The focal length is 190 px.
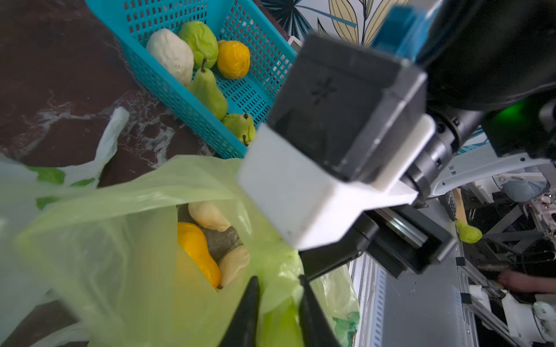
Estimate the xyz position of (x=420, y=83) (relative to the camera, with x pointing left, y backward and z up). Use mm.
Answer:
(-33, -46, 20)

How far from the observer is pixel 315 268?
112 mm

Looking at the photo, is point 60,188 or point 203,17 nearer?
point 60,188

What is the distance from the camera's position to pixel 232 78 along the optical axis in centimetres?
39.9

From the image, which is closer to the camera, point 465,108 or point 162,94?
point 465,108

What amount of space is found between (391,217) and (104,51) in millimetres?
433

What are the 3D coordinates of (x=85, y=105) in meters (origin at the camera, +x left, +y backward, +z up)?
(0.263, -0.266, 0.087)

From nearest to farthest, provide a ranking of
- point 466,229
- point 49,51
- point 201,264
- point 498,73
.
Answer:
point 498,73 < point 201,264 < point 49,51 < point 466,229

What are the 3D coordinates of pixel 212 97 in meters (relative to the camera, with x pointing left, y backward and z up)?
(0.101, -0.302, 0.110)

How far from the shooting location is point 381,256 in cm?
13.4

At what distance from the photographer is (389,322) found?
1.452ft

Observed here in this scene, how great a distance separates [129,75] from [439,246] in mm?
422

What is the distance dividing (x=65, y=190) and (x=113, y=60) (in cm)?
23.1

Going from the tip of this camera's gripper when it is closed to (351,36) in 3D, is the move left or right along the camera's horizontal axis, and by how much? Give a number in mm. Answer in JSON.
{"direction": "right", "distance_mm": 223}

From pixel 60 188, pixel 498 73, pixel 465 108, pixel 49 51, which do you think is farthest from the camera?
pixel 49 51

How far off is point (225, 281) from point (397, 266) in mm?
201

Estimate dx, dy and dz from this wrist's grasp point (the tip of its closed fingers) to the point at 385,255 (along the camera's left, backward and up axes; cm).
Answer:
(-7.3, -3.7, -0.3)

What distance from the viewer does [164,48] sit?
0.919 feet

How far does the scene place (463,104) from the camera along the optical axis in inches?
4.20

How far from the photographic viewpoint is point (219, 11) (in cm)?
39.1

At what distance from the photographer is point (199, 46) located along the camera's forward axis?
1.093 ft

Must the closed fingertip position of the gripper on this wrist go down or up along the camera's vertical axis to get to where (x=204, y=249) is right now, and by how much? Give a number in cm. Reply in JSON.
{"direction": "down", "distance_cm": 4.2}

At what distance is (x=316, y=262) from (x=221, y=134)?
190mm

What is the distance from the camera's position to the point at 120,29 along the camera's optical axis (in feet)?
0.713

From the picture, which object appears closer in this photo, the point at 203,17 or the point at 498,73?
the point at 498,73

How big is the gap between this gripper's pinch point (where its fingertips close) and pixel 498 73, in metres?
0.133

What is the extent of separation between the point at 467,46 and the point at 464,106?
0.036 m
